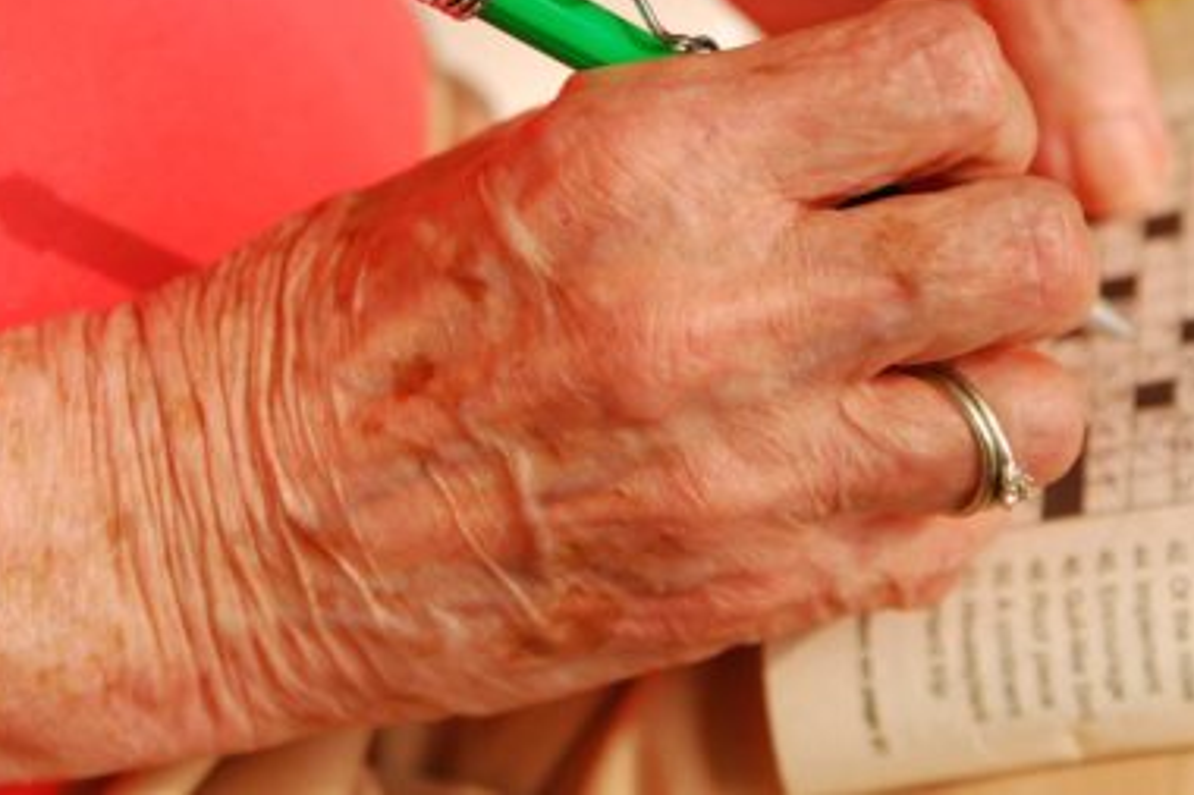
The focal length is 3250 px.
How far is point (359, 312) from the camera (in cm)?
46.0
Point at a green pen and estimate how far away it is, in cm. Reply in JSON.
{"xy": [551, 7], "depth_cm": 46.4}
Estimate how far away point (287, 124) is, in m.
0.563
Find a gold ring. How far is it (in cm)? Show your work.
Location: (988, 441)
Endpoints: (947, 369), (1013, 507)
Size in pixels = sqrt((1013 - 947)^2 + (507 - 369)^2) = 153 px
Actual size ≈ 2.1 cm
Depth = focal length * actual size / size in pixels = 3250 * 2.1 / 153 = 44.6 cm
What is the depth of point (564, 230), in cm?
44.3
